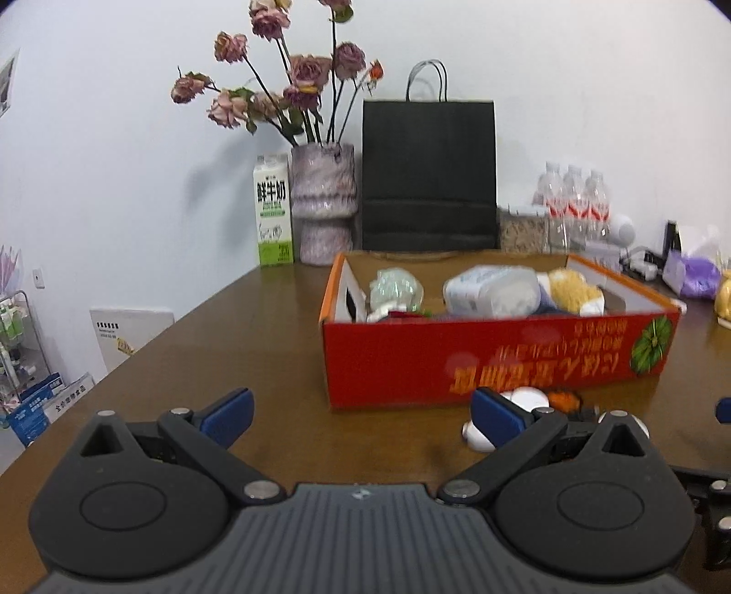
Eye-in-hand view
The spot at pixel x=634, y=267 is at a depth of 59 cm.
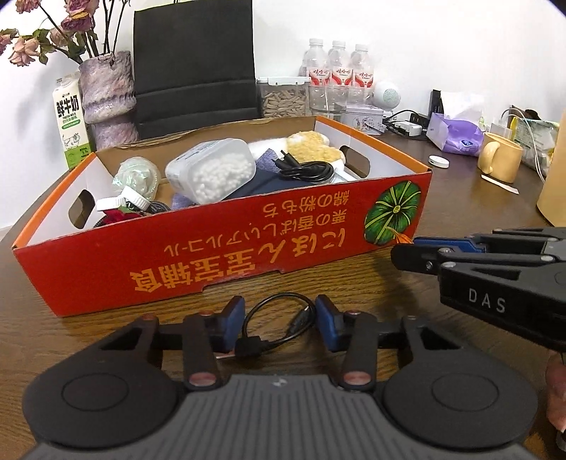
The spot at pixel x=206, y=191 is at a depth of 22 cm.
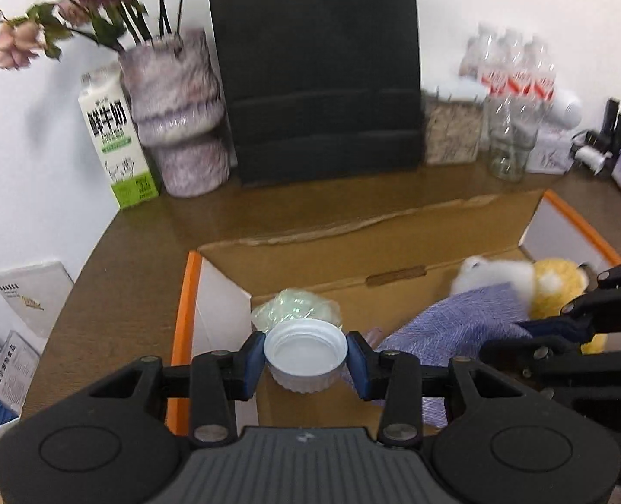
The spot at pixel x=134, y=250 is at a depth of 38 cm.
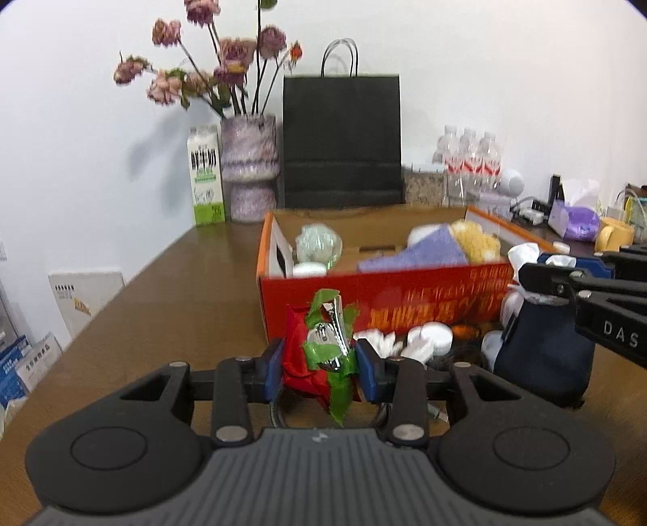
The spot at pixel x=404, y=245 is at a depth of 48 cm.
